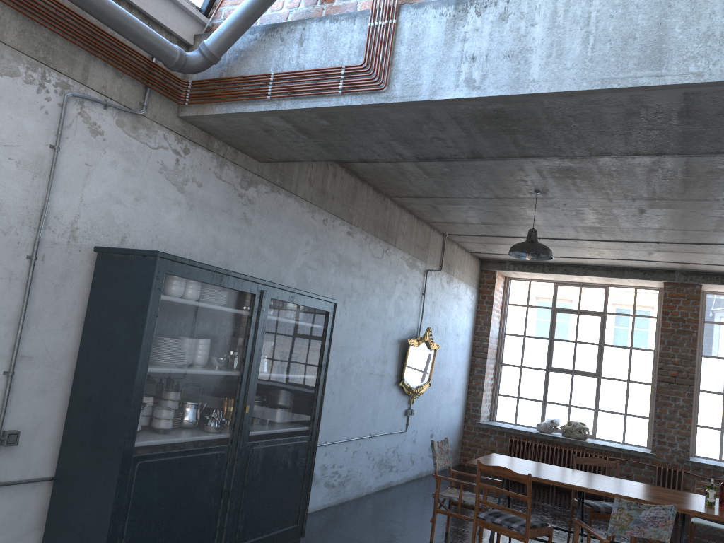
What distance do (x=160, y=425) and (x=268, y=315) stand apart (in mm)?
1299

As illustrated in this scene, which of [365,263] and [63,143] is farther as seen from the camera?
[365,263]

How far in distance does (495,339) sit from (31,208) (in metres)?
9.86

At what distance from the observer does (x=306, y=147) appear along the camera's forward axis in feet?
16.8

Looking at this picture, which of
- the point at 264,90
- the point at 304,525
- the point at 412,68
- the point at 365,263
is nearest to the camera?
the point at 412,68

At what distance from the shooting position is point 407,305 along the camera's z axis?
9.05m

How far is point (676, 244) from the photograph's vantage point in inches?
343

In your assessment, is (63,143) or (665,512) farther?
(665,512)

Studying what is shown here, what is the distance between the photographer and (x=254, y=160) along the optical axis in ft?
18.6

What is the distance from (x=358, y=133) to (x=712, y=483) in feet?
14.8

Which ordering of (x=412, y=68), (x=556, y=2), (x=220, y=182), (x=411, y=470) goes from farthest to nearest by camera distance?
(x=411, y=470), (x=220, y=182), (x=412, y=68), (x=556, y=2)

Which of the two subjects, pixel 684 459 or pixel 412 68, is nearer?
pixel 412 68

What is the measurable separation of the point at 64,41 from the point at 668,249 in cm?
822

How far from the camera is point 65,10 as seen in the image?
3.86 m

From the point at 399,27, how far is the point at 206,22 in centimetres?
173

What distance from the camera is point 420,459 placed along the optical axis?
990cm

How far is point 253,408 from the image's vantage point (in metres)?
4.97

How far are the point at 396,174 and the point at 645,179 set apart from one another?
8.60ft

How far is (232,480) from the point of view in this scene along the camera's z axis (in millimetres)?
4747

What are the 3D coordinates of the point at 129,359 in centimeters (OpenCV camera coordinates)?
(-143, 54, 387)

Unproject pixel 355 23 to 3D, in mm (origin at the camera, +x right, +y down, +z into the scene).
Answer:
(-40, -1660, 4200)

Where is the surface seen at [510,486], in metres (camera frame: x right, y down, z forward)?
(2.42, 3.50, 10.19)

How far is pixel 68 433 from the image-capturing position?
399 cm
